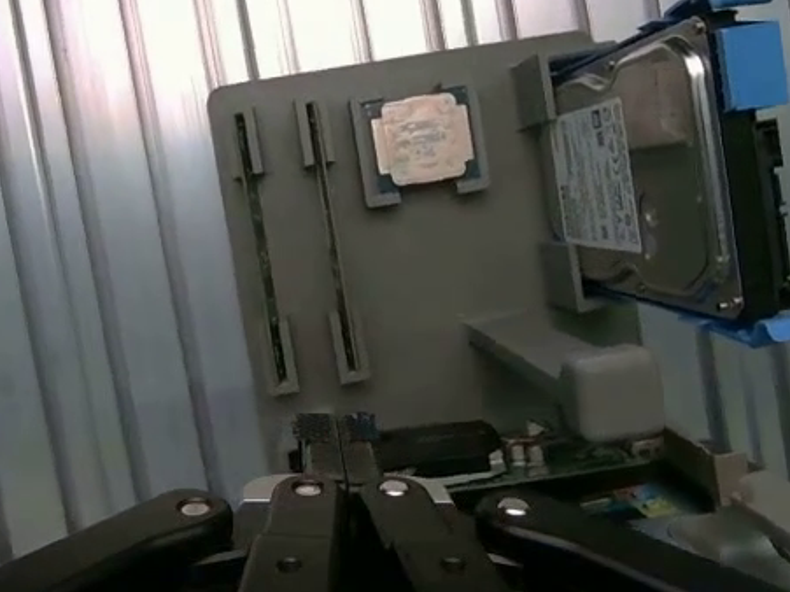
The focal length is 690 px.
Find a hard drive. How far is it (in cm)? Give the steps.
Pixel: (668, 172)
Opposite edges: (645, 32), (683, 309)
Size in pixels = sqrt((683 - 645)**2 + (309 - 32)**2) = 280 px
Physical size ~ 10.3 cm
Depth = focal length * physical size / size in pixels = 690 * 10.3 / 280 = 25.4 cm
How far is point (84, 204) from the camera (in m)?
0.370
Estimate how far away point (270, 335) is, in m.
0.342
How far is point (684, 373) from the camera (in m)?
0.378
